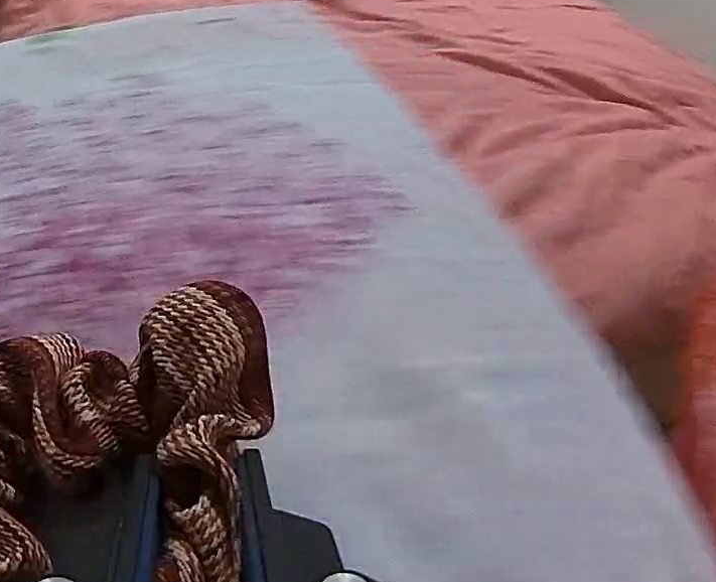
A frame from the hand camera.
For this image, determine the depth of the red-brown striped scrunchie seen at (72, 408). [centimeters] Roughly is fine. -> Roughly 11 centimeters.
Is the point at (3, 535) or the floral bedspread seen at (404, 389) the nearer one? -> The point at (3, 535).
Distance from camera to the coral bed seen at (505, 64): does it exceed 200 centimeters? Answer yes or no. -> No.
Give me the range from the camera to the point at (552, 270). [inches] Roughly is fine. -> Roughly 24 inches.
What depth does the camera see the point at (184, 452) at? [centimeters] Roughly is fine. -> Roughly 10 centimeters.
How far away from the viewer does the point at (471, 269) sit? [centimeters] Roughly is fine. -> Roughly 20 centimeters.
